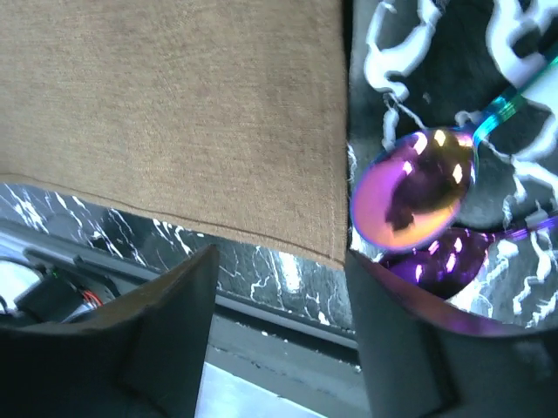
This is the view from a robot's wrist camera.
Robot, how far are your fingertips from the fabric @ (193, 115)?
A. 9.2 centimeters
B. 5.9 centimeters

A

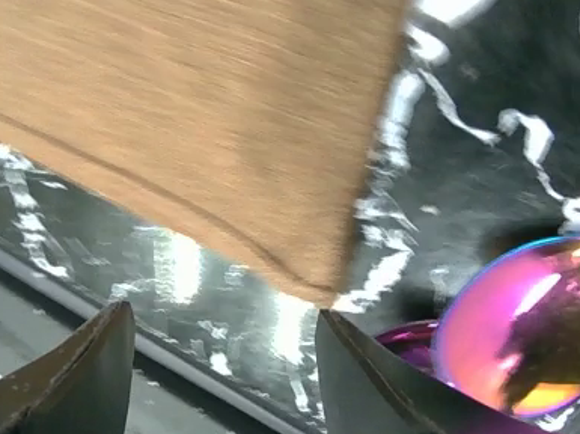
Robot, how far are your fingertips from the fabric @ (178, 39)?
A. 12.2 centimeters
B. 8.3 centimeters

B

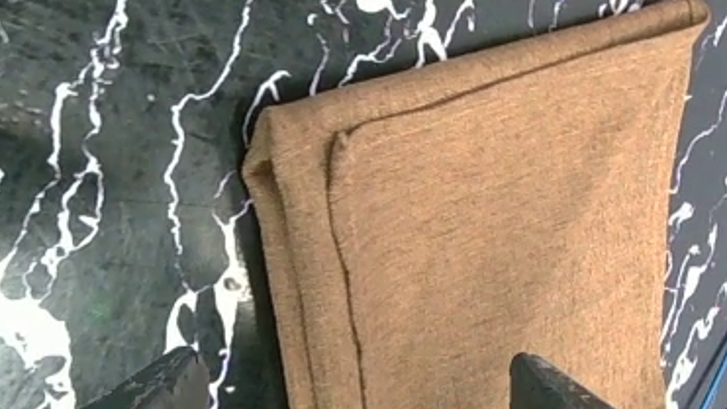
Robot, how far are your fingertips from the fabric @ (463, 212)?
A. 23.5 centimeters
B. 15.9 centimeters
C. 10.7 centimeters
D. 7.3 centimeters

B

